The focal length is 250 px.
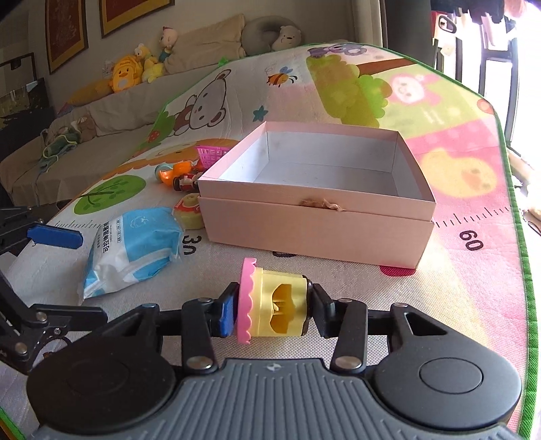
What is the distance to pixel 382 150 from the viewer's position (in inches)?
12.78

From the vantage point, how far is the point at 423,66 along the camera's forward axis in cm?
39.9

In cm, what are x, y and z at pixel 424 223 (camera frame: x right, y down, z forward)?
(11.6, -0.4, 16.9)

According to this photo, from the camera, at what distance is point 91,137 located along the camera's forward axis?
1.360 m

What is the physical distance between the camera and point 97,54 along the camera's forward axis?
125.3cm

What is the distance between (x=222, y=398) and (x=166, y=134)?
0.899 m

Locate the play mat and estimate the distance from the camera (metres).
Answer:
(473, 271), 0.177 metres

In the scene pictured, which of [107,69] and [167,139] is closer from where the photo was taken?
[167,139]

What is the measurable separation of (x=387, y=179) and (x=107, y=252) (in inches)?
13.69

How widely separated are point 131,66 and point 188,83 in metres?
0.593

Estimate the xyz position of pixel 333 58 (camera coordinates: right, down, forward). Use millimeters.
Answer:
(143, -406, 492)

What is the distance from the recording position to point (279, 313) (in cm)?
12.1

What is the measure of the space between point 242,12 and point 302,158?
4.338ft

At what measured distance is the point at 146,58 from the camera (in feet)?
4.063

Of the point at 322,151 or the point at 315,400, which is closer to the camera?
the point at 315,400

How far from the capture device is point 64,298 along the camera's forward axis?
0.638 ft

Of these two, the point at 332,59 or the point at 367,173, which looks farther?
the point at 332,59

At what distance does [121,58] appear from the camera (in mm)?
1271
